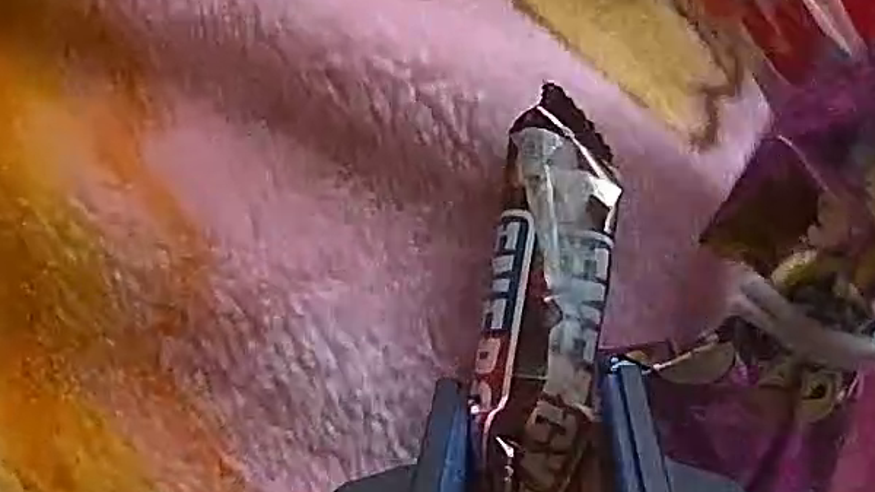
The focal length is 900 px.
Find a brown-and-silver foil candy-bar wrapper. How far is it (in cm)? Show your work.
Location: (562, 193)
Opposite edges: (482, 325), (598, 338)
Span in the image = sqrt((598 - 482)^2 + (338 - 325)^2) = 117 px
True span ≈ 1.6 cm
Depth = focal length * true span / span in the image = 900 * 1.6 / 117 = 12.3 cm
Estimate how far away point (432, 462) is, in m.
0.10
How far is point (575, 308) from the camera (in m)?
0.12
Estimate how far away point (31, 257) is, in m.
0.10
